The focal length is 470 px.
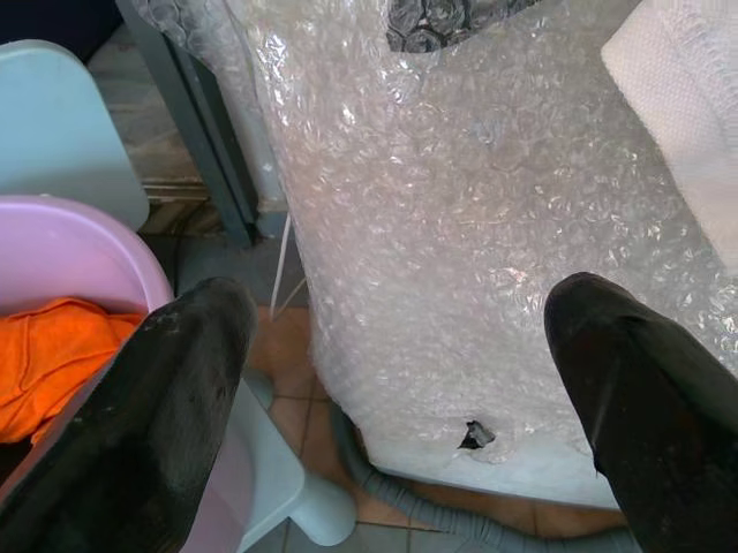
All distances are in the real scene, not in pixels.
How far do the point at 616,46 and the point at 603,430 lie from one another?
0.313 ft

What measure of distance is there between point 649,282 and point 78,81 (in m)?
0.434

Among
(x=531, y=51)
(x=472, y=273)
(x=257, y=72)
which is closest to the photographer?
(x=531, y=51)

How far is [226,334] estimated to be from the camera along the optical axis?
86mm

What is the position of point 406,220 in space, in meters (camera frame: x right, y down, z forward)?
(0.013, -0.021, 0.177)

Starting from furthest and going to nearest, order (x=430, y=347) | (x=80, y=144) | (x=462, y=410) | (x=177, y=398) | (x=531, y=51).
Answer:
(x=80, y=144), (x=462, y=410), (x=430, y=347), (x=531, y=51), (x=177, y=398)

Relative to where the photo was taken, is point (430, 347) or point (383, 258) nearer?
point (383, 258)

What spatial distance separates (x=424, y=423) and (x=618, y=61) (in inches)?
8.87

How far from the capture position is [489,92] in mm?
136

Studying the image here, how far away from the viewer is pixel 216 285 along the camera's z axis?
0.304ft

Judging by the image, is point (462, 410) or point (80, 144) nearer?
point (462, 410)

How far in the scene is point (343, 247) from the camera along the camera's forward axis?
0.201 meters

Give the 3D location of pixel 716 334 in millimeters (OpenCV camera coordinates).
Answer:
(130, 22, 175)

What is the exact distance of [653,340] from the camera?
69mm

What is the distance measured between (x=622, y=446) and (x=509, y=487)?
66.7 cm

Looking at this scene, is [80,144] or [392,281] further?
[80,144]

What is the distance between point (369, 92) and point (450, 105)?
0.025m

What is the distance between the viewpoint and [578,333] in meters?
0.086

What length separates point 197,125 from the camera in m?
0.809

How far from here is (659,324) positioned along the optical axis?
7.3 centimetres

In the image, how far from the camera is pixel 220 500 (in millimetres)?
408

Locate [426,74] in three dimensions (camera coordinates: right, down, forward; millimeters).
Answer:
(16, -58, 136)

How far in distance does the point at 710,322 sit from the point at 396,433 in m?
0.195
